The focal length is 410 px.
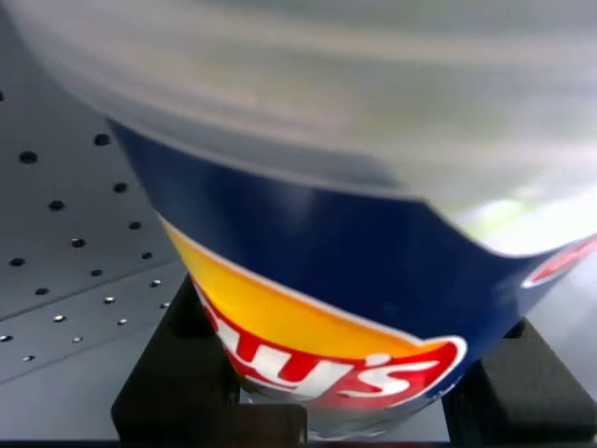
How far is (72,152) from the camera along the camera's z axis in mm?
180

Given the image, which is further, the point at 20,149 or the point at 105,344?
the point at 105,344

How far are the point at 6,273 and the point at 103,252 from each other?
0.045 metres

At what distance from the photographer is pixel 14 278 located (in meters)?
0.202

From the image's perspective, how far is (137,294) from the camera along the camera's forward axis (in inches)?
9.57

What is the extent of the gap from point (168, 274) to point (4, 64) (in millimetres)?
135

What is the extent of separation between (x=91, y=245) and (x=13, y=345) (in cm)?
7.3

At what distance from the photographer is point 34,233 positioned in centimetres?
19.4

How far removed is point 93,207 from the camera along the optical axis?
0.201m

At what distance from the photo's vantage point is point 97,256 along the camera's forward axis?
8.56 inches

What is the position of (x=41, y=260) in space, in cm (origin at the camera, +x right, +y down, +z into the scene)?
(-13.0, 1.9, 20.4)

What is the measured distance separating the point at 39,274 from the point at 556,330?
30.6 centimetres

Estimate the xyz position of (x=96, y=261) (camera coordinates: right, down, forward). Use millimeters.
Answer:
(-110, 21, 219)

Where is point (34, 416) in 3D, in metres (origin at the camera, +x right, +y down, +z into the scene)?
(-0.141, 0.103, 0.213)

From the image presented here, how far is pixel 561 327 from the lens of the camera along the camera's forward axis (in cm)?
25.5

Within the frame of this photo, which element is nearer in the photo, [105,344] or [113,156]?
[113,156]

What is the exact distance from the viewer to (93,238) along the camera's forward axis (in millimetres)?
211

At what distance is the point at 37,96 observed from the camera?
16.1 centimetres
